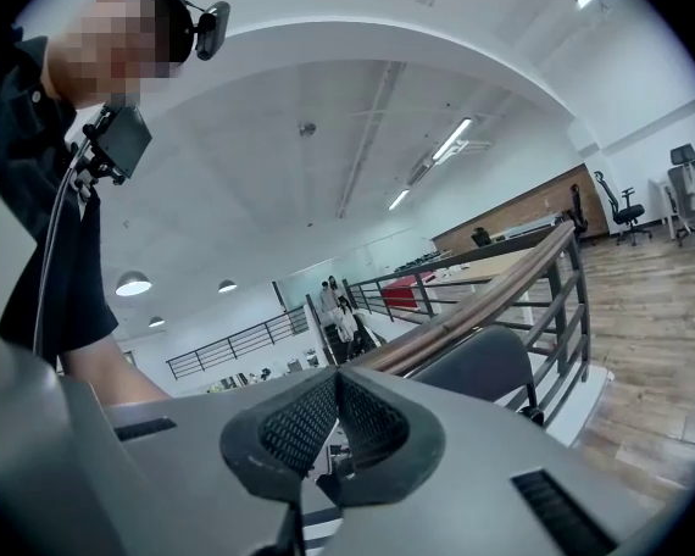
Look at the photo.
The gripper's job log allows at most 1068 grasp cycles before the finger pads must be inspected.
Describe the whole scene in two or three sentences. A fisheye view looks past a grey gripper with dark, textured fingers into a bright indoor space with white walls and a white ceiling. A person in dark clothing with a pixelated face leans in at the left, and a railing with a wooden handrail runs through the middle. Office chairs stand on a wood-look floor at the right, and more people are visible in the distance.
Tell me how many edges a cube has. A cube has 12 edges.
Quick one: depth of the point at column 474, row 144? 3.00 m
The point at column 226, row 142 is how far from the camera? 1.95 m
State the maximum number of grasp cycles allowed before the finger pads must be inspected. At most 1068 grasp cycles are allowed before the inspection.
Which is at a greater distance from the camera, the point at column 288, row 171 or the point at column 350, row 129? The point at column 288, row 171
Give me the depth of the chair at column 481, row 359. 0.31 m
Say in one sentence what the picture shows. The picture shows a gripper's view of an office-like interior with a railing, office chairs and a person leaning in at the left.
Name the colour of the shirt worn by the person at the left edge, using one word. Black
